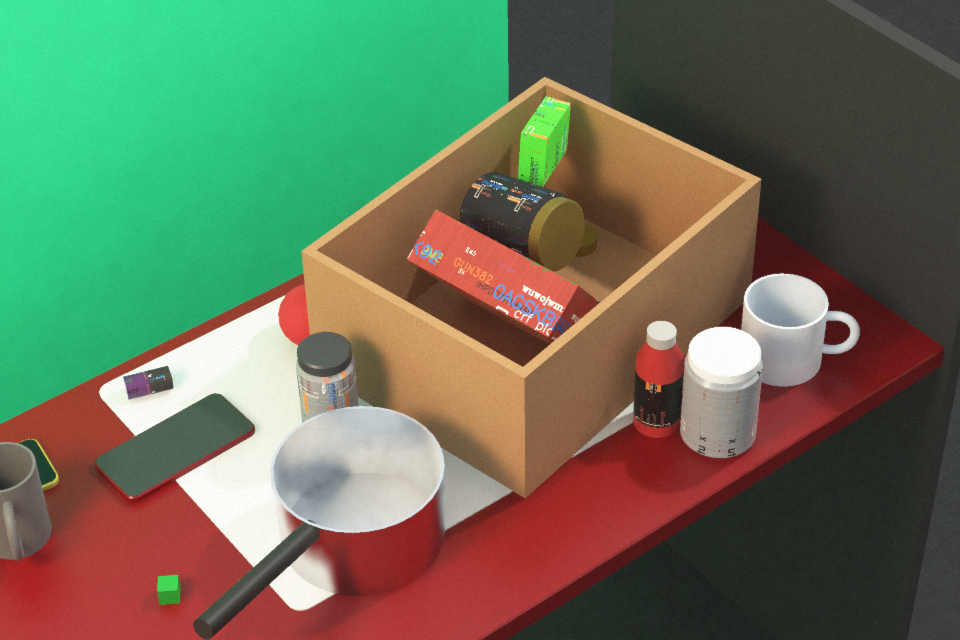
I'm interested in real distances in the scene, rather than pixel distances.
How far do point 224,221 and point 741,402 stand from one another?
0.810m

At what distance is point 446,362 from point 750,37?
0.544m

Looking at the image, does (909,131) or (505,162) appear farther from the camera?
(505,162)

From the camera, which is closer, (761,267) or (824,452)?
(761,267)

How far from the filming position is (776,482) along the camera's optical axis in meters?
2.617

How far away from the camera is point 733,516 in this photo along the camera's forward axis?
107.91 inches

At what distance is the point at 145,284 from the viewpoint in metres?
2.535

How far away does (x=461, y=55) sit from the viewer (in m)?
2.676

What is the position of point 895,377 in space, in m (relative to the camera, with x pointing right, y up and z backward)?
(0.450, -0.062, -2.189)

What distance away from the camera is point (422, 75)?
8.692 ft

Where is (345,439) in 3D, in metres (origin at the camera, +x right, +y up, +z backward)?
(-0.137, -0.121, -2.056)

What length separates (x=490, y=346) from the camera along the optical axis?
7.318ft

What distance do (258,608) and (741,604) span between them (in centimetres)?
104.5

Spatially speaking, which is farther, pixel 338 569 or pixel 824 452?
pixel 824 452

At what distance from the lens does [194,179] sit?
249.2 cm

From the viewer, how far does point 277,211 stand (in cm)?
261.4

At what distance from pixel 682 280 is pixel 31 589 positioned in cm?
73.6
